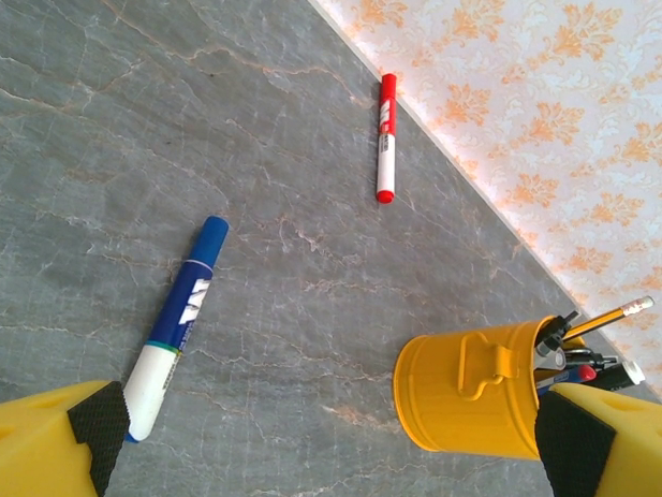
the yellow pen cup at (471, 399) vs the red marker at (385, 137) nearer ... The yellow pen cup.
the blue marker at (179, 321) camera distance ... 22.3cm.
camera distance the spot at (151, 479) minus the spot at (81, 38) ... -3.9cm.
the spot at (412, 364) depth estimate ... 32.7cm.
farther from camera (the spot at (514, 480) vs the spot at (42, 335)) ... The spot at (514, 480).
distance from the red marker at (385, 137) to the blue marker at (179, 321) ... 26.1cm.
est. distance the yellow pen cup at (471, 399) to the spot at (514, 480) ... 19.5cm.
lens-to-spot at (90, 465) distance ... 8.4cm.
